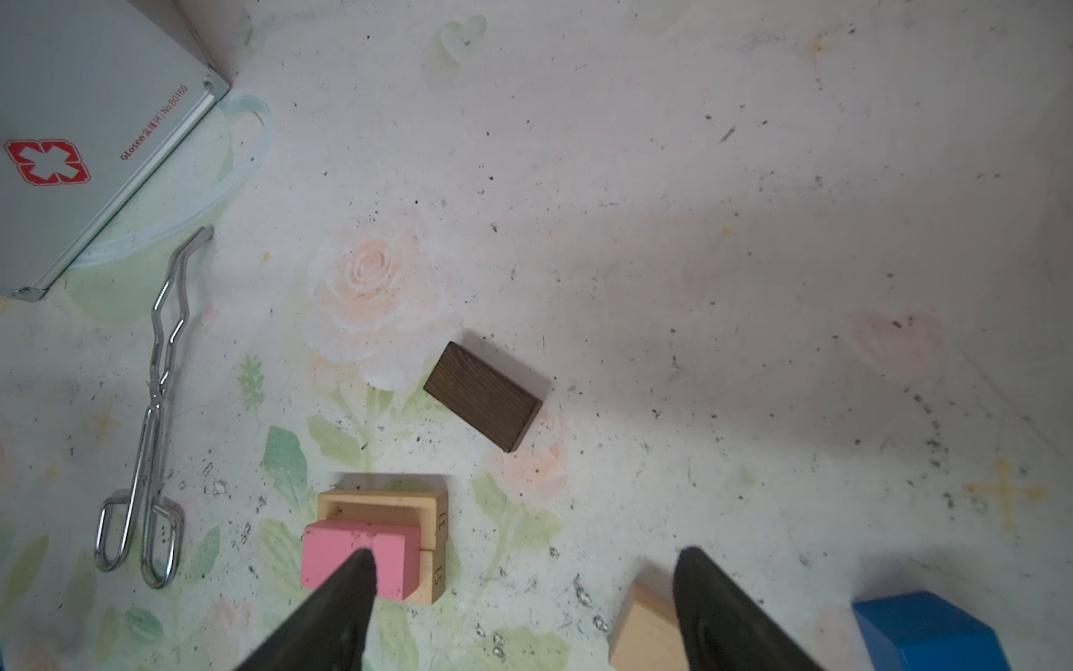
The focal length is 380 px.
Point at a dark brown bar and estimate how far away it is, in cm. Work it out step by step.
Location: (467, 385)
Edges: (436, 365), (527, 429)
Size in pixels = √((527 - 436)² + (429 - 365)²) = 111 px
Real size ≈ 6.0 cm
Distance from the camera = focal length · real size / size in pixels = 380 · 6.0 / 111 = 20.5 cm
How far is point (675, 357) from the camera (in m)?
0.191
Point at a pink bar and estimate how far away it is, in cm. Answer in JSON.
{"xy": [333, 539], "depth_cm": 19.2}
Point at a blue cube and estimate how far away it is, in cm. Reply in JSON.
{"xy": [918, 632], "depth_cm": 13.6}
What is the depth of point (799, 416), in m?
0.174
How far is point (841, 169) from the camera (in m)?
0.184
